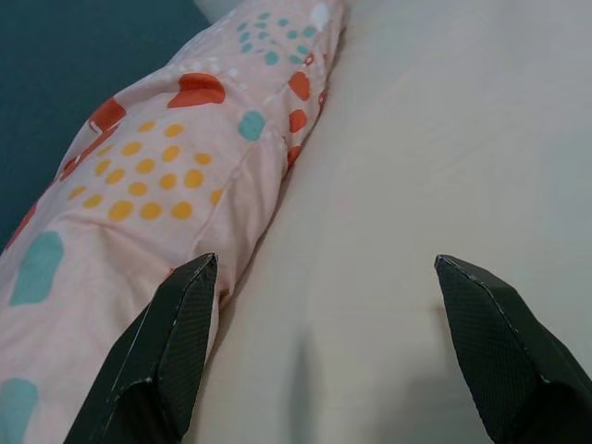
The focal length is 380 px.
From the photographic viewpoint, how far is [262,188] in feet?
1.026

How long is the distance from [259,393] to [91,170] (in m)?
0.197

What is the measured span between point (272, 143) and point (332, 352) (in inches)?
7.83

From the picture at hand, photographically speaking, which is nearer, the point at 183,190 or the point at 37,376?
the point at 37,376

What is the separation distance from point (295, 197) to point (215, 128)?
0.089 metres

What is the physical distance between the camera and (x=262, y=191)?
31.2 cm

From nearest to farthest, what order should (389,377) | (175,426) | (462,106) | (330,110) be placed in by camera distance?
(175,426), (389,377), (462,106), (330,110)

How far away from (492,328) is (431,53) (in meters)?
0.293

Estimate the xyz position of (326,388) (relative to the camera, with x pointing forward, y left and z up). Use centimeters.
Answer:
(18.5, -1.4, -8.5)

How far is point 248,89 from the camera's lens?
374 mm

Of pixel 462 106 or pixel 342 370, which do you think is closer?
pixel 342 370

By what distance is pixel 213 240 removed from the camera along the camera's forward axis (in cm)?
25.9

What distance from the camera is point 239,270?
276mm

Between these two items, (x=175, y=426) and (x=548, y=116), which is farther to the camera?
(x=548, y=116)

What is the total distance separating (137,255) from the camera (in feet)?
0.745

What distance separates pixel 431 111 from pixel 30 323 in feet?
0.898

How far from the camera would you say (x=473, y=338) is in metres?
0.089

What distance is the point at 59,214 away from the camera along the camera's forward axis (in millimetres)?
239

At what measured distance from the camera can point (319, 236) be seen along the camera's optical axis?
257 mm

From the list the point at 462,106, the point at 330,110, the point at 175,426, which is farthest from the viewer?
the point at 330,110

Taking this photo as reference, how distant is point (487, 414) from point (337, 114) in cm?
29.8

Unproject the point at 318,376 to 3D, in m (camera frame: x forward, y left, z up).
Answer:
(0.191, -0.011, -0.082)

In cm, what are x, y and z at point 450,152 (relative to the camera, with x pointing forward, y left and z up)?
(22.9, -9.3, 3.9)
